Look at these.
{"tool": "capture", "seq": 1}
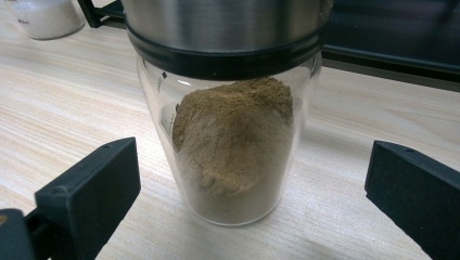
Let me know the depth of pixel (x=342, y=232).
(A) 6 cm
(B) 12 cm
(B) 12 cm
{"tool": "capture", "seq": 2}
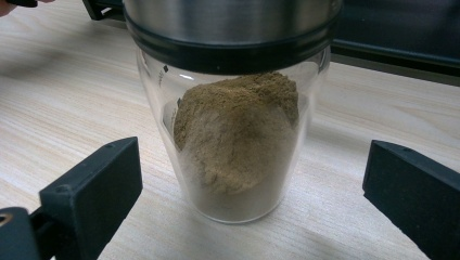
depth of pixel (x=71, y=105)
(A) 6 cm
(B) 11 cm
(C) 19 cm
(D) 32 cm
(C) 19 cm
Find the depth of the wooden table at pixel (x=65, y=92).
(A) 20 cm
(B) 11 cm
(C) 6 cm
(A) 20 cm
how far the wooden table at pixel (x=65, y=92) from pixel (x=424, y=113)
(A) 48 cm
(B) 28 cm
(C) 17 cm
(B) 28 cm
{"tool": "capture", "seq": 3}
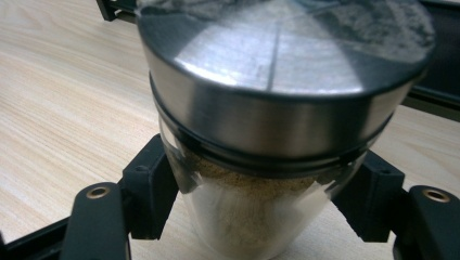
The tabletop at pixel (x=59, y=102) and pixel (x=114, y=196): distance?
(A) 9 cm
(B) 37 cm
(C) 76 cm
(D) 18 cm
(D) 18 cm
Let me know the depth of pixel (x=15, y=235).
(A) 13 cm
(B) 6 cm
(A) 13 cm
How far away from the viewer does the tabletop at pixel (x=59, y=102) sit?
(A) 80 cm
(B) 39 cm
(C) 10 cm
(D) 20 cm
(D) 20 cm
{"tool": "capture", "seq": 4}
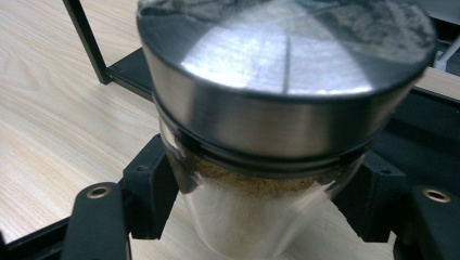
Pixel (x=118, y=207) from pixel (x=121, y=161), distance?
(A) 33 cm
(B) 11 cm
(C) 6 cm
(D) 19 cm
(D) 19 cm
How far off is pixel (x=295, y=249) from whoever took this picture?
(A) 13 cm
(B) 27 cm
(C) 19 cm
(C) 19 cm
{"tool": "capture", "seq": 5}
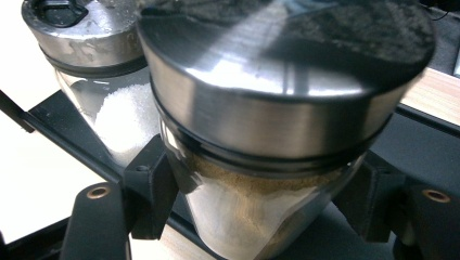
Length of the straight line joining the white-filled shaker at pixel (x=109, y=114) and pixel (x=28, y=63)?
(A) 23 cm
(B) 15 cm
(A) 23 cm
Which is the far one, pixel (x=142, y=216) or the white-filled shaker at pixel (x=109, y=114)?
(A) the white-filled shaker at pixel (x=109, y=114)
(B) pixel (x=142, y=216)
(A) the white-filled shaker at pixel (x=109, y=114)
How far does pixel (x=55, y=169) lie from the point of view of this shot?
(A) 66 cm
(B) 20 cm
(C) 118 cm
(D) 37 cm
(B) 20 cm
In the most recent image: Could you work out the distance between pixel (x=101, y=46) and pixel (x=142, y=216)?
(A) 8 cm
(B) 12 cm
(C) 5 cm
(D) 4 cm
(A) 8 cm
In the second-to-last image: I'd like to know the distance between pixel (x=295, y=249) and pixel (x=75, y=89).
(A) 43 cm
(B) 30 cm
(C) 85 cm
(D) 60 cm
(B) 30 cm
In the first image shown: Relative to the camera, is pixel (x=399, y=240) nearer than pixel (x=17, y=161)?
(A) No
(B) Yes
(B) Yes
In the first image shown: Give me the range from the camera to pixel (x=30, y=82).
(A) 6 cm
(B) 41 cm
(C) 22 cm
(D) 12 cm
(C) 22 cm
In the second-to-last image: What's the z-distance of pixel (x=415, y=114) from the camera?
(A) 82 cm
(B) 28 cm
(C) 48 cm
(B) 28 cm
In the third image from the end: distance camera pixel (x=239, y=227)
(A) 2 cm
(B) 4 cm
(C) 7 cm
(C) 7 cm
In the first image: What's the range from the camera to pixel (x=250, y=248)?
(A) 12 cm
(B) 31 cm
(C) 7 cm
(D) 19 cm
(A) 12 cm
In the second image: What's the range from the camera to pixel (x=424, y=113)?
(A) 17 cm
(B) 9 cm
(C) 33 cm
(A) 17 cm
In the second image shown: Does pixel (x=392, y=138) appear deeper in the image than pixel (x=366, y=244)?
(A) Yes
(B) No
(A) Yes
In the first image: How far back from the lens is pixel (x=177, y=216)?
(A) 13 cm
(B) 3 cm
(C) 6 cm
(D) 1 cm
(A) 13 cm
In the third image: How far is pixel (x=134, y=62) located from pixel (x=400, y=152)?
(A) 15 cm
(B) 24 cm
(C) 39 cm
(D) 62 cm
(B) 24 cm
